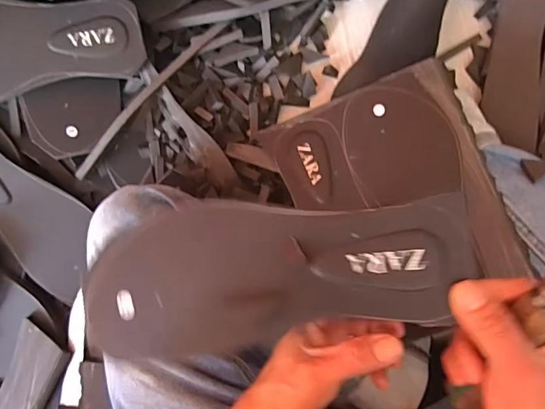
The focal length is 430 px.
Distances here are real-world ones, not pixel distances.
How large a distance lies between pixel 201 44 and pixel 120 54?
9.1 cm

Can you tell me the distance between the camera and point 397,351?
0.859 ft

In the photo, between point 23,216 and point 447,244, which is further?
point 23,216

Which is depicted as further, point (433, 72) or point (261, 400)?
point (433, 72)

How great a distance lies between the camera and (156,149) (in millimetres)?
505

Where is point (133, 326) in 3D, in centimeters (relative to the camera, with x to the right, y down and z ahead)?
(-9.2, 8.1, 28.1)

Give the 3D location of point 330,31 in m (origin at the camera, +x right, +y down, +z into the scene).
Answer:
(0.070, -0.209, 0.539)

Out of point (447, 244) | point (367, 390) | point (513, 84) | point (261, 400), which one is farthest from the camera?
point (513, 84)

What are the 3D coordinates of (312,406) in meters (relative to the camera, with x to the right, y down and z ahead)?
(0.026, 0.131, 0.272)

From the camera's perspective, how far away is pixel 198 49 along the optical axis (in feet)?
1.633

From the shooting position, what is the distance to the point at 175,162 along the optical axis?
0.510 m

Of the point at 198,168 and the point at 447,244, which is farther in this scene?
the point at 198,168

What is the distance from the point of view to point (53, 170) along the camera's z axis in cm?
49.2

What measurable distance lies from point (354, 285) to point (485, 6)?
16.67 inches

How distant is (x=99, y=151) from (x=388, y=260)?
34.8cm

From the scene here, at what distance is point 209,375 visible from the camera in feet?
1.257

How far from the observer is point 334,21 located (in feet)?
1.770

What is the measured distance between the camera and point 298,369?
27.6 centimetres

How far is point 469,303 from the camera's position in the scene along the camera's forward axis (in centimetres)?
25.3

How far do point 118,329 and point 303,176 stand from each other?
0.824 ft

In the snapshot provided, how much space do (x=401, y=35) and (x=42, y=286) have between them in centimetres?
48.5

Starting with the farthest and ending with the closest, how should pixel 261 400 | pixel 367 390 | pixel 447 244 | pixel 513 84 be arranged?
pixel 513 84, pixel 367 390, pixel 261 400, pixel 447 244

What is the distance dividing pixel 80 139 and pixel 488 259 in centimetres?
43.9
